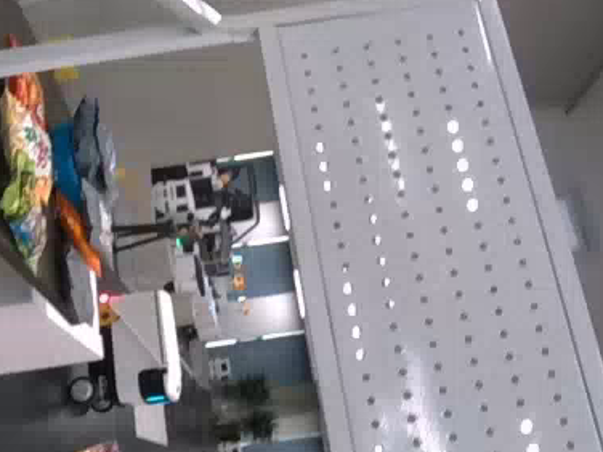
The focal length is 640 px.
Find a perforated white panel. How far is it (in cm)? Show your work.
Location: (443, 351)
Opposite edges: (318, 384), (594, 332)
Apparent span = √((594 - 318)² + (384 - 332)²) = 281 px
True span ≈ 19.0 cm
Distance = focal length × true span / apparent span = 640 × 19.0 / 281 = 43.3 cm
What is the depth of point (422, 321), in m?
0.432
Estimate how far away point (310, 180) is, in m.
0.464
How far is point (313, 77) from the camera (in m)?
0.486
